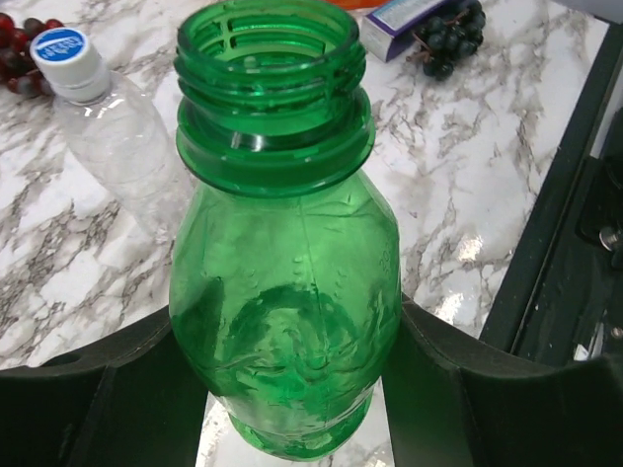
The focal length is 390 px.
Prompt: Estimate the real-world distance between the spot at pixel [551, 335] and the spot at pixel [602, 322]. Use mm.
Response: 53 mm

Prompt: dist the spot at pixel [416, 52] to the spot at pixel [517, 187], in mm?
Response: 213 mm

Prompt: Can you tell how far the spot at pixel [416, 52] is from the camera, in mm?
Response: 492 mm

